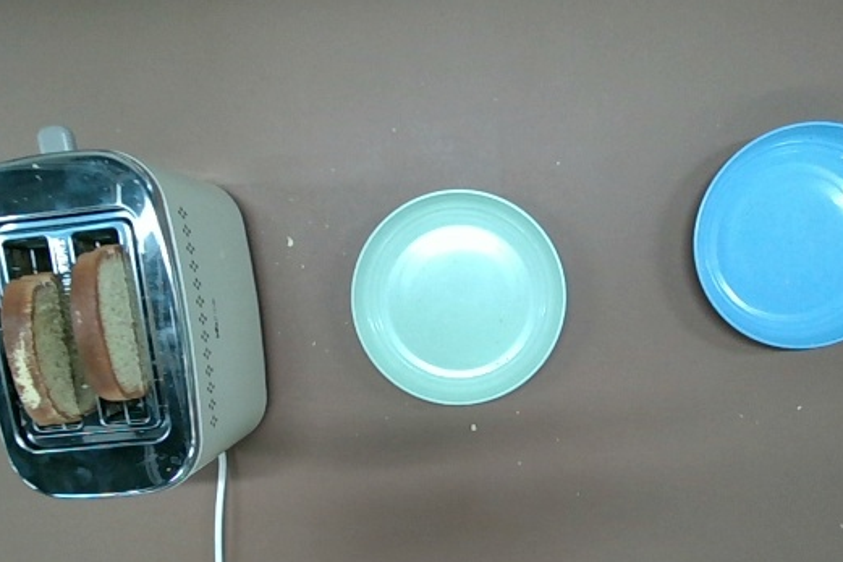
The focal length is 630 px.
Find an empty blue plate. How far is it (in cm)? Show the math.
Pixel: (808, 232)
Opposite edges: (809, 122), (809, 349)
Size in the image = 349 − 122 = 227 px
Physical size ≈ 19.9 cm
Depth = focal length × physical size / size in the image = 630 × 19.9 / 227 = 55.2 cm
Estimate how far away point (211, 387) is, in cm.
48.1
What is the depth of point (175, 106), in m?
0.60
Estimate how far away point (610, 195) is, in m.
0.58
